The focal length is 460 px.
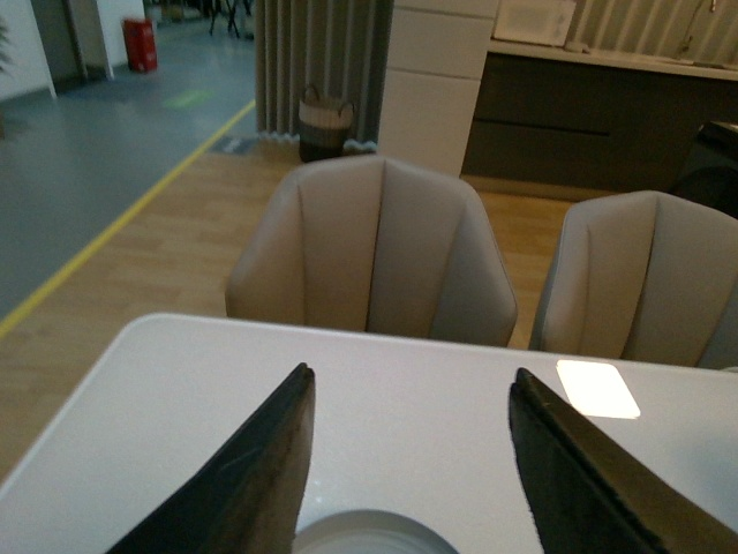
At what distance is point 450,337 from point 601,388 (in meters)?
0.256

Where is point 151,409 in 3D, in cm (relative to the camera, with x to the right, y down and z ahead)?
(-25.2, 14.6, 53.1)

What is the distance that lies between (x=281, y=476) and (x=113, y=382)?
1.885 feet

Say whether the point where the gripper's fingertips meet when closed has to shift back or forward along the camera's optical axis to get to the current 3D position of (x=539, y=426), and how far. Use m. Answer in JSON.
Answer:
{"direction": "back", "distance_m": 0.019}

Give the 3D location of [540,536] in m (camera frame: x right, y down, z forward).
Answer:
(0.032, 0.047, 0.085)

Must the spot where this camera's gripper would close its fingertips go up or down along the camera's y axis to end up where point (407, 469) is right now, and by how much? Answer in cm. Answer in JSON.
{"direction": "down", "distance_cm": 17.8}

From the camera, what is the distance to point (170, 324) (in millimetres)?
663

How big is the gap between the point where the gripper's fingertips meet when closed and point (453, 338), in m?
0.722

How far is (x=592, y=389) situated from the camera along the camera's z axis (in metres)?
0.631

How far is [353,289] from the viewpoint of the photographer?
2.736 feet

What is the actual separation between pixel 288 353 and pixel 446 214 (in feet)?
1.173

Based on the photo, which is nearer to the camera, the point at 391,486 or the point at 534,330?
the point at 391,486

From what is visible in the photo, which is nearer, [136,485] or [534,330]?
[136,485]

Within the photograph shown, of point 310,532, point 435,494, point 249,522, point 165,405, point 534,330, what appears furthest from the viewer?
point 534,330

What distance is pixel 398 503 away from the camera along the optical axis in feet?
1.496

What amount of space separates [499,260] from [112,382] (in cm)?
59.1

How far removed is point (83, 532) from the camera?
40.8 cm

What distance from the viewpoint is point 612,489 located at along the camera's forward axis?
6.5cm

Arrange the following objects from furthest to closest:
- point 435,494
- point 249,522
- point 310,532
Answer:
point 435,494 → point 310,532 → point 249,522

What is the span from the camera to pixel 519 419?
0.092 meters

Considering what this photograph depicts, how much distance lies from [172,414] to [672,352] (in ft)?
2.803

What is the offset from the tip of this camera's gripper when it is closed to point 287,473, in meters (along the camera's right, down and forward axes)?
(-0.023, 0.011, -0.022)

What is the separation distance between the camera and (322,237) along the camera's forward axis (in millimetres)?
794

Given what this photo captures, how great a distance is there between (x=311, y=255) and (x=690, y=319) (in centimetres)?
69.0

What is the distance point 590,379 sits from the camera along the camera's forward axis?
0.647 m

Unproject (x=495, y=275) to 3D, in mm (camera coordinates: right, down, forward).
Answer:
(206, -14, 750)
